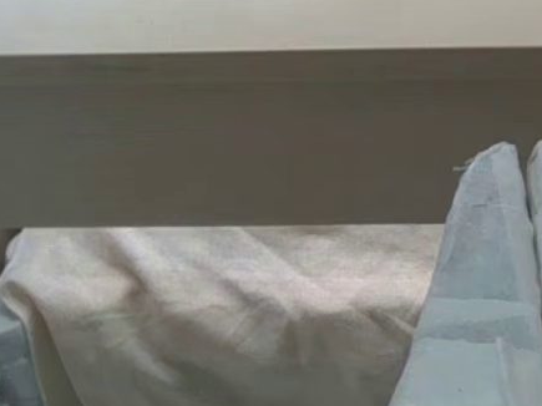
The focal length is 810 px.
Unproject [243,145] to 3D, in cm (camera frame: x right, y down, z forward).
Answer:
(-1.0, -2.5, 37.2)

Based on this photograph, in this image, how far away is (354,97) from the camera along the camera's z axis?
34.1 cm

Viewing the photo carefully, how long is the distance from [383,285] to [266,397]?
137 millimetres

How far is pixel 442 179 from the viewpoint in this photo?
362mm

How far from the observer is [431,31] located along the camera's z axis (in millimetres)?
326

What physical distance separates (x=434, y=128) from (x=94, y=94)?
0.471ft

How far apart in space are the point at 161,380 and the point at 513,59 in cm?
46.9

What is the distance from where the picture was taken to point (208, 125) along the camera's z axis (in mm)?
367

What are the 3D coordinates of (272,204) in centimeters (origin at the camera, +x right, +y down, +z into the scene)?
(0.3, 0.1, 39.7)

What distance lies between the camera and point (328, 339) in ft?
2.115

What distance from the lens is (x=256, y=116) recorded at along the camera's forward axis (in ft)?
1.174

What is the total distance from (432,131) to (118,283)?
415 mm

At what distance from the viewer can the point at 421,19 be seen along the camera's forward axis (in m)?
0.336

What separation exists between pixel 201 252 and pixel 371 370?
17.1 centimetres

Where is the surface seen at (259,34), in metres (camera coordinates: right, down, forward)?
(-0.003, -0.069, 0.344)

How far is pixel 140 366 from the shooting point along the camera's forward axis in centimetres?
69.3

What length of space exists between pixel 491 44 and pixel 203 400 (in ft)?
1.530

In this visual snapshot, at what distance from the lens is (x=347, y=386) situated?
0.651 metres
